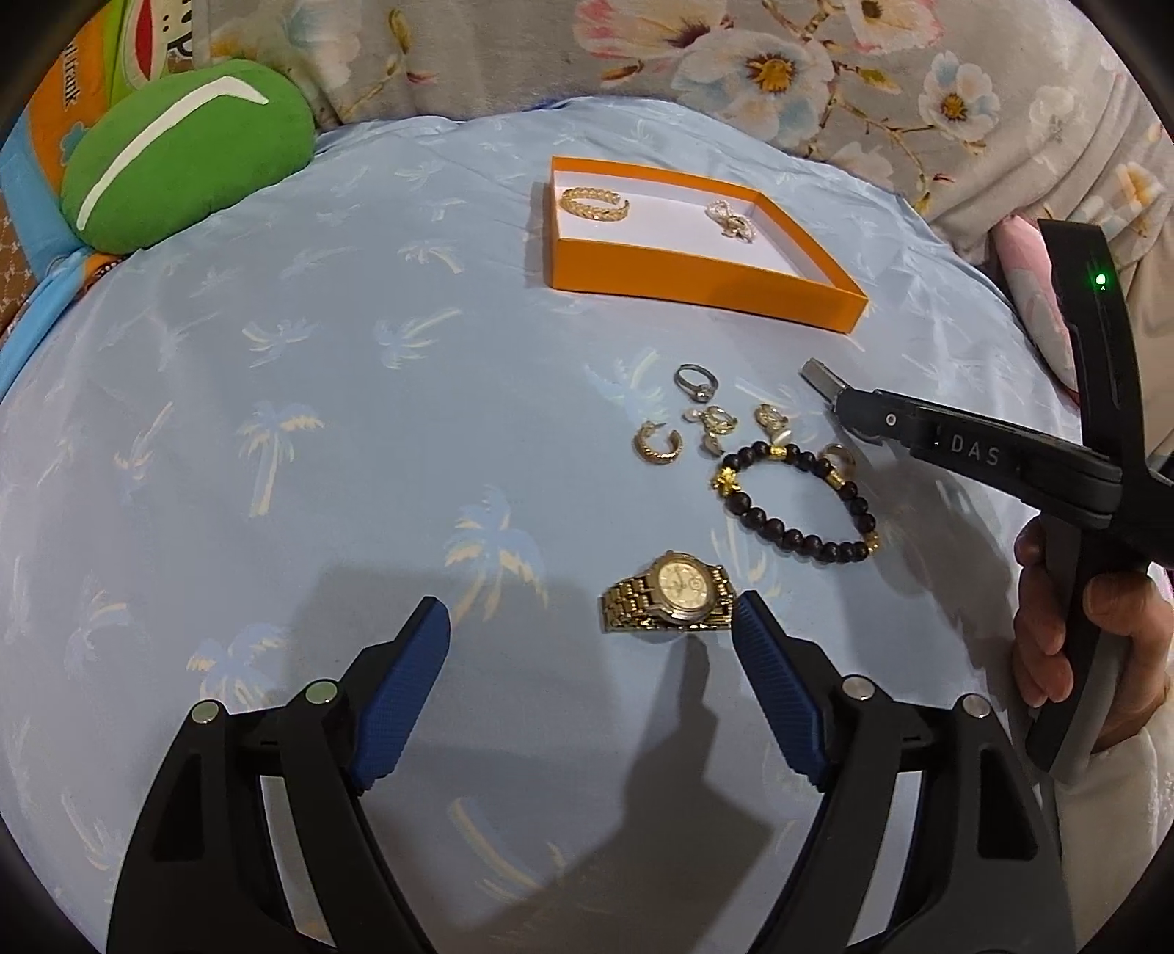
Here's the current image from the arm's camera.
Q1. For this image, determine the depth of the shallow orange box near (670, 253).
[A] 0.023 m
[B] 0.216 m
[C] 0.049 m
[D] 0.103 m
A1. [B]

Q2. How wide is the gold watch near (682, 591), so I know how far to open the claw?
A2. 0.023 m

Q3. Depth reading at the pale blue palm-print sheet near (323, 409)?
[A] 0.161 m
[B] 0.724 m
[C] 0.341 m
[D] 1.538 m
A3. [A]

Q4. How much distance separates the camera from the gold watch near (682, 591)?
[A] 0.125 m
[B] 0.213 m
[C] 0.074 m
[D] 0.362 m
A4. [A]

Q5. Now find how far the gold watch near (682, 591) is from the shallow orange box near (670, 253).
[A] 0.177 m
[B] 0.333 m
A5. [A]

